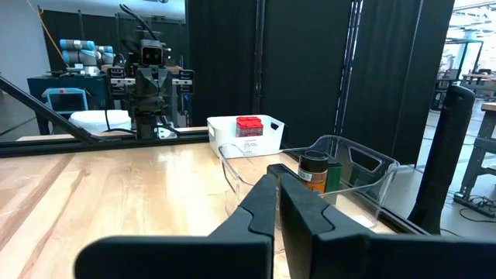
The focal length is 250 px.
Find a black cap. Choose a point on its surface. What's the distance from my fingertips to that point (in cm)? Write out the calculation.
Where the fingertips would meet: at (273, 183), depth ≈ 10.9 cm
Black cap: at (314, 158), depth ≈ 37.9 cm
Ahead = object depth - fingertip depth = 37.9 - 10.9 = 27.0 cm
Right of the fingertips ≈ 8.8 cm
Down from the fingertips ≈ 0.8 cm
Straight-line distance = √(ahead² + right² + down²) = √(27.0² + 8.8² + 0.8²) = 28.4 cm
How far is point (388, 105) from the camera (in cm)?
179.7
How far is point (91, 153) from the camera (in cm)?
65.9
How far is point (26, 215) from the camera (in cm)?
39.5
